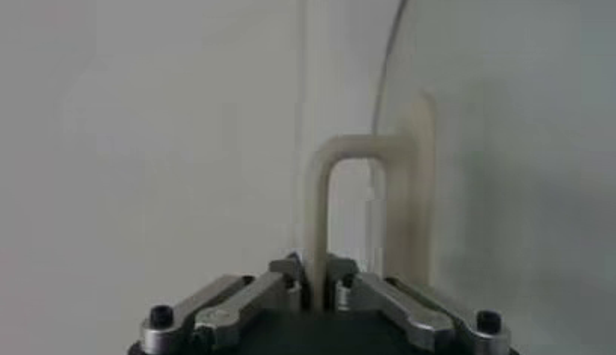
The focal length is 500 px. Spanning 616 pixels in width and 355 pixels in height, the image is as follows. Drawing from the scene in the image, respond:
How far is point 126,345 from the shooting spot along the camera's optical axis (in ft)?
1.847

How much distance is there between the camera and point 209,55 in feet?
1.767

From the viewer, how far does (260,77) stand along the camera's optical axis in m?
0.553

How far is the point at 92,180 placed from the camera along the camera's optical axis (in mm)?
530

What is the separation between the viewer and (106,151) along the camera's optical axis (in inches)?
20.82

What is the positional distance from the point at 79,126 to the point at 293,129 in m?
0.233

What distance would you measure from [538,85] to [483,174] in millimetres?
62

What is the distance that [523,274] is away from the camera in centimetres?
20.6

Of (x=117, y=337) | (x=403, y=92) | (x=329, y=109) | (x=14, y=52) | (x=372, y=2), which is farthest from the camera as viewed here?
(x=117, y=337)

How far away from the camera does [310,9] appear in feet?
1.679

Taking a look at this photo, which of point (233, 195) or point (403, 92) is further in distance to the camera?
point (233, 195)

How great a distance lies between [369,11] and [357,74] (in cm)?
5.1

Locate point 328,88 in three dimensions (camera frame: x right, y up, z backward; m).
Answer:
(0.019, 0.083, -0.460)

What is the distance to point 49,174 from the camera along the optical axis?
1.705ft

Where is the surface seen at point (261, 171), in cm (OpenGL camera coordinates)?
(-5.3, 0.8, -56.9)

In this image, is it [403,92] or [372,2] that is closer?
[403,92]

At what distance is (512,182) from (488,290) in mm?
55

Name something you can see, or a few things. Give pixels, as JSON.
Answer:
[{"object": "glass", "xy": [592, 133]}]
